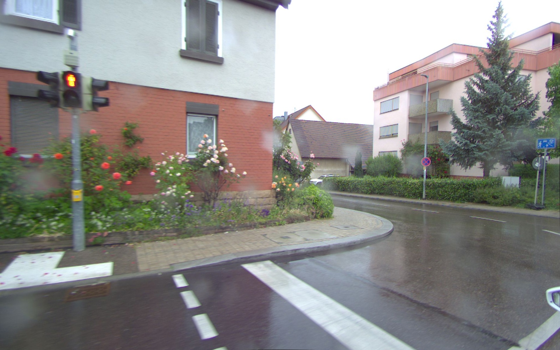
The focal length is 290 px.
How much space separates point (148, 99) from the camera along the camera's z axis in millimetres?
7356

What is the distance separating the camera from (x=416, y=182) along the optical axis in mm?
20284

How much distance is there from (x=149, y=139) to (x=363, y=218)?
680 cm

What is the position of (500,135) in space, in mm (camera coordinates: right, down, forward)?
(13764, -2519, 18072)

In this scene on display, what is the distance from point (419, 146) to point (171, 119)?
25.2 meters

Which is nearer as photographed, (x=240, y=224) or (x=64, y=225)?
(x=64, y=225)

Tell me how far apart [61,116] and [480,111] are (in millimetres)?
22197

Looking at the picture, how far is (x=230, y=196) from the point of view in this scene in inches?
316

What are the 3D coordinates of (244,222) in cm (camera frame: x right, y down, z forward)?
(-92, 106, 703)

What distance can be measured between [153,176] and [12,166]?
232 cm

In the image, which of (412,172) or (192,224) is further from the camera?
(412,172)

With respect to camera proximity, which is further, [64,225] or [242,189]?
[242,189]

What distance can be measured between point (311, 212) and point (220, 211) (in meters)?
3.18

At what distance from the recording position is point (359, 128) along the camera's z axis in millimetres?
45560

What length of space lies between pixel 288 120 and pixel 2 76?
37.2 meters

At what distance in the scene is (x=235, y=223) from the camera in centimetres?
687

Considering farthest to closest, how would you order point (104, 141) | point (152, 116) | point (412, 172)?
point (412, 172) → point (152, 116) → point (104, 141)

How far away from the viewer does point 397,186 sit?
2198 cm

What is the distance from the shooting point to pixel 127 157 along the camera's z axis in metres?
7.12

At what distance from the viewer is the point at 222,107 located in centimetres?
826

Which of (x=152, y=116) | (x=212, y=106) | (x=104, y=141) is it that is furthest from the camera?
(x=212, y=106)

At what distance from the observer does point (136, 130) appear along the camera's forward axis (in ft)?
23.9

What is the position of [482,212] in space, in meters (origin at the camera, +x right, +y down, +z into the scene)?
(11.27, 1.93, 16.15)
